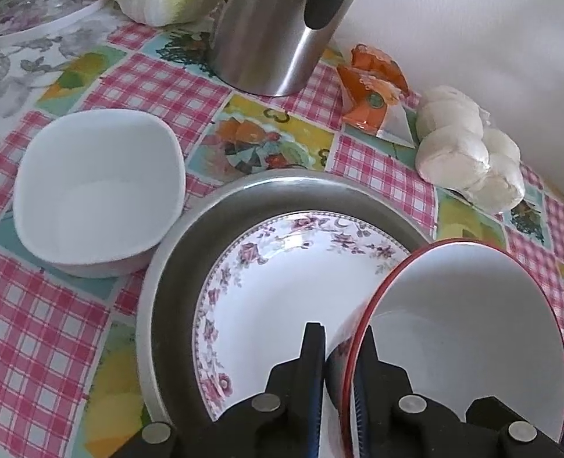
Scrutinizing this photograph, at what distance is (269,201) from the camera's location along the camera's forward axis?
0.227m

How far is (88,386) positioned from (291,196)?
185 mm

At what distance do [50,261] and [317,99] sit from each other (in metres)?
0.326

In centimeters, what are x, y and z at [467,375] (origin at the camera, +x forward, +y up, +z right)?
(13.8, -6.8, 8.4)

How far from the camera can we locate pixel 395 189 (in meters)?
0.353

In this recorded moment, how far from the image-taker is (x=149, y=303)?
0.546 ft

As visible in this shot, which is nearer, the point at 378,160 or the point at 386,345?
the point at 386,345

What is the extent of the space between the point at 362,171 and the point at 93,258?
26.6 cm

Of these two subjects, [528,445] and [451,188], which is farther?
[451,188]

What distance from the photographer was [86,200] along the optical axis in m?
0.244

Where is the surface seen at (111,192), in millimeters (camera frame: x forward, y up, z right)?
(253, 28, -133)

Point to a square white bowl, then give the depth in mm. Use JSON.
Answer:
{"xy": [96, 191], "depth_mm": 249}

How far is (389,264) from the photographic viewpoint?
252mm

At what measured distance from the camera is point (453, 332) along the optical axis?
14.2cm

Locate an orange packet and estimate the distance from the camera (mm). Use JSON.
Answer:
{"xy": [372, 86], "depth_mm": 360}

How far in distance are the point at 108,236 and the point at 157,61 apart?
211 mm

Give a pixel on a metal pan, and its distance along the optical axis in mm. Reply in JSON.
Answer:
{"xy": [177, 261], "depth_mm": 186}

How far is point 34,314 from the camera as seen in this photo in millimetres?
196

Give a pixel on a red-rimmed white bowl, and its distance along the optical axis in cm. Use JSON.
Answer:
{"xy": [468, 331], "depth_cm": 14.0}

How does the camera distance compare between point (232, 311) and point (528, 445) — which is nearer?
point (528, 445)

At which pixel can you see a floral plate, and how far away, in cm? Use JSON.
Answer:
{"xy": [282, 272], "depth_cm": 22.9}

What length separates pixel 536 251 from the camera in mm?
402
